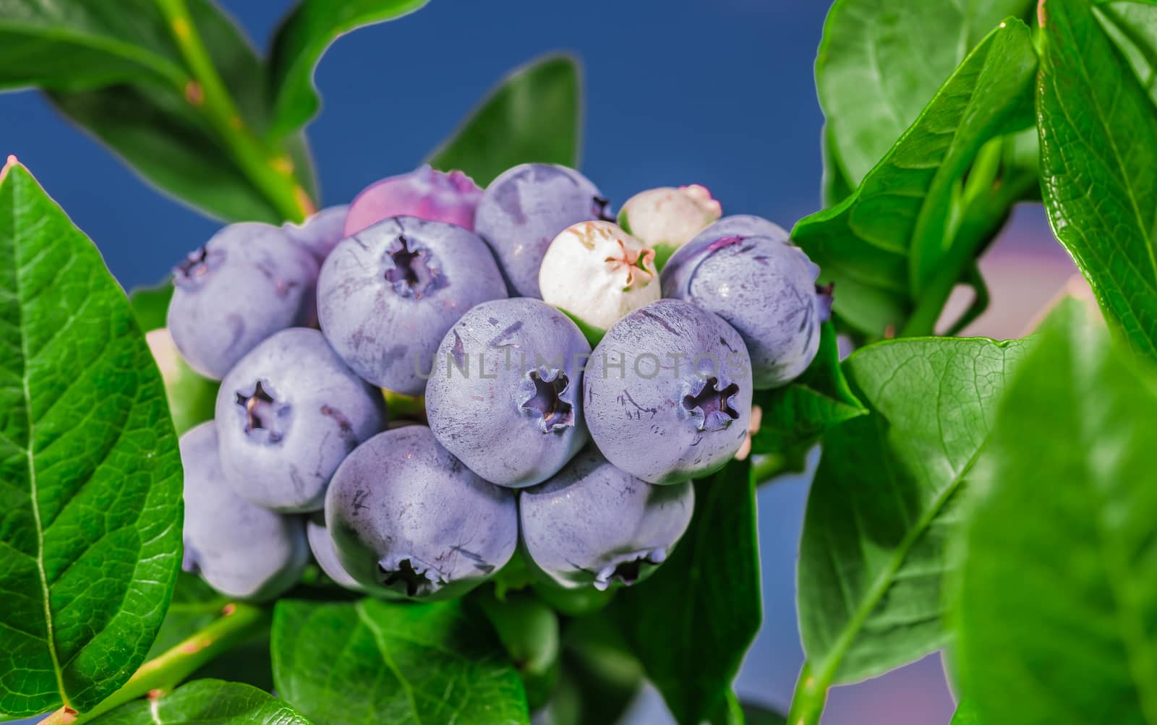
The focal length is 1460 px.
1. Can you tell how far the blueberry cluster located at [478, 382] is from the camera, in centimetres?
~11.9 cm
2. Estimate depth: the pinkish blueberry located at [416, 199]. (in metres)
~0.138 m
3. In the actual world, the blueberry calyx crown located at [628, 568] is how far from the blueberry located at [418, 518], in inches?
~0.8 in
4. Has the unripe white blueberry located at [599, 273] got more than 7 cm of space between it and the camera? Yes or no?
Yes
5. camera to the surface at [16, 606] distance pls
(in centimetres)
~11.9 cm
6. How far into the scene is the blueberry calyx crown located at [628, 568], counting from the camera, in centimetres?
~13.0 cm
